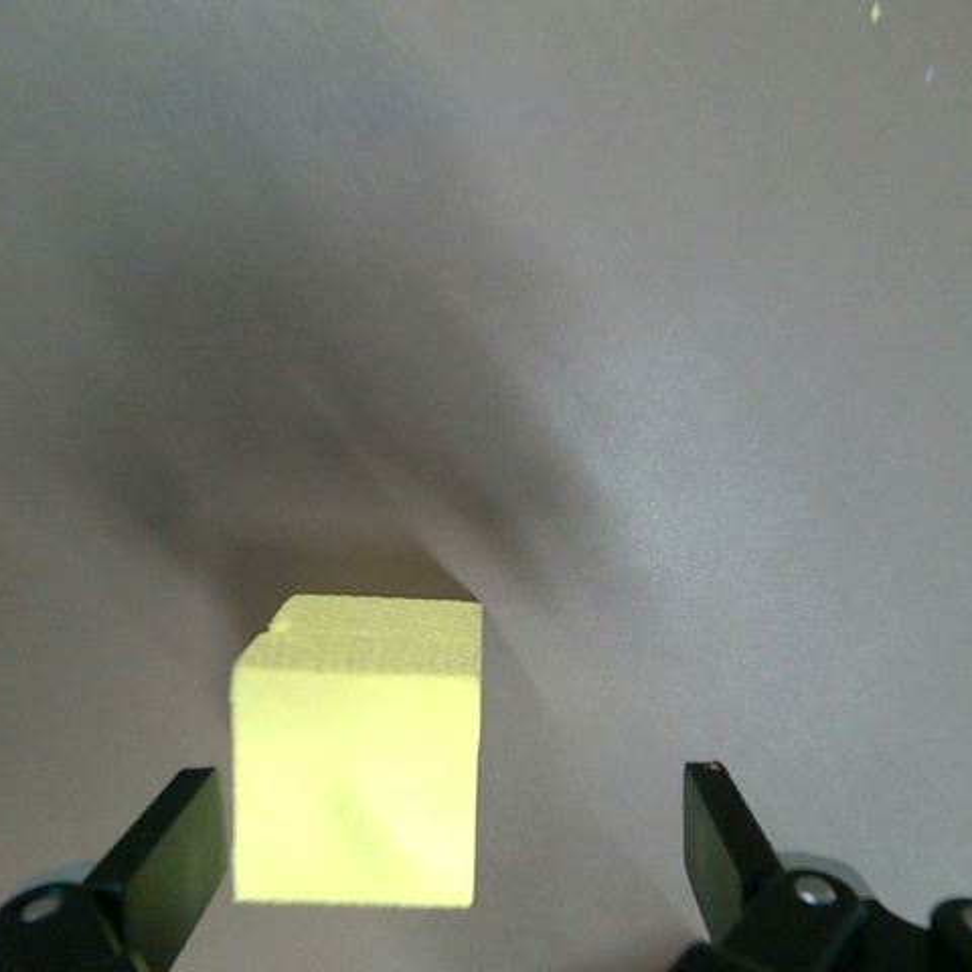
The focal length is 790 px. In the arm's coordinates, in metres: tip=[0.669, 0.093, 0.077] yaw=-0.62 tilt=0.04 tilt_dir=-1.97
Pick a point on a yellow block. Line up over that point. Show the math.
Yellow block: at (355, 748)
Where the gripper would land: (459, 732)
Error right in the picture ~ -0.024 m
Error up in the picture ~ -0.004 m
Picture right, in the arm's axes = (cos(yaw), sin(yaw)) = (cos(-0.62), sin(-0.62)) = (0.814, -0.581)
Picture up, in the arm's axes = (-sin(yaw), cos(yaw)) = (0.581, 0.814)
Move = error right * picture right + error up * picture up = -0.024 * (0.814, -0.581) + (-0.004) * (0.581, 0.814) = (-0.022, 0.011) m
Target = tip + move = (0.669, 0.093) + (-0.022, 0.011) = (0.647, 0.104) m
Distance to move = sqrt((-0.022)**2 + 0.011**2) = 0.025 m
Lined up to begin with (within 0.02 m)? 0.025 >= 0.02, so no
